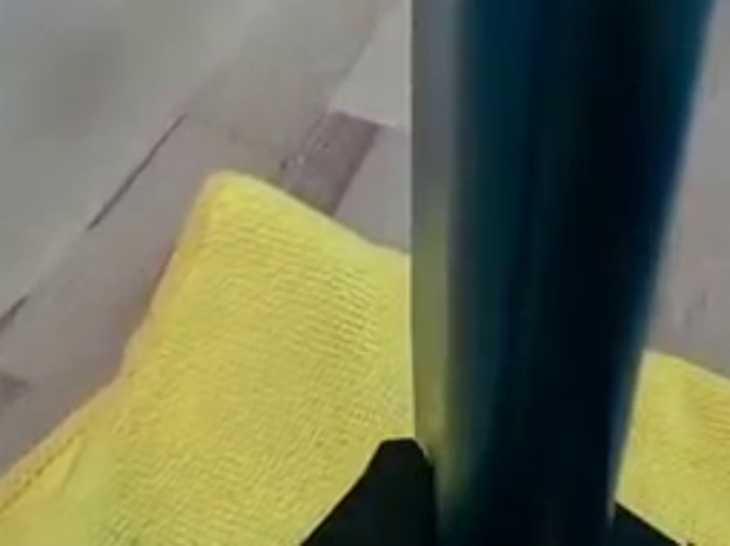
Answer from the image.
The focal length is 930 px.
- Any idea how far point (10, 433) is from point (373, 184)? [centimetres]
- 11.9 cm
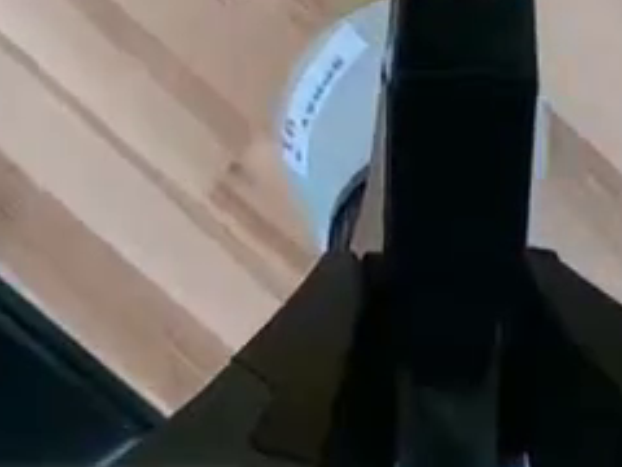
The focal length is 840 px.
- Any idea how far point (110, 411) is from point (278, 364)? [centimetres]
- 34.9 cm
